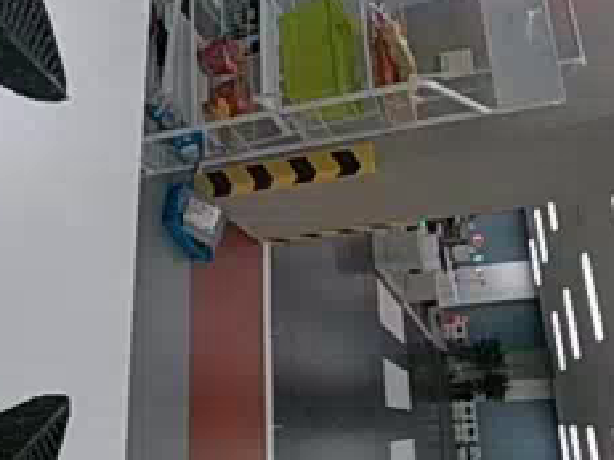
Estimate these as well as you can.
The surface at 110,418 and the surface at 461,230: which of them is farther from the lens?
surface at 461,230
Please tell me the depth of the surface at 453,14 as seen from the camera. (Unit: feet) Roughly is fine. Leave out the unit.
8
Report the depth value at the surface at 594,413. (Unit: feet) Roughly is fine. Leave out the unit.
30
